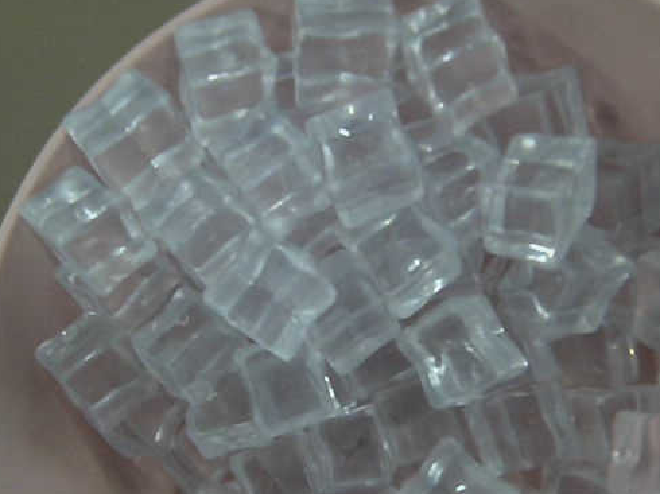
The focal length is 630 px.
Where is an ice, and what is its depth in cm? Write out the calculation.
Location: (539, 197)
Opposite edges: (532, 262), (541, 135)
Span in the image = sqrt((541 - 532)^2 + (262 - 135)^2) = 127 px
Real span: about 3.1 cm
Distance = focal length * real span / span in the image = 630 * 3.1 / 127 = 15.4 cm
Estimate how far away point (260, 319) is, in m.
0.16
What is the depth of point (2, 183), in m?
0.28
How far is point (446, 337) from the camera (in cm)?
16.7
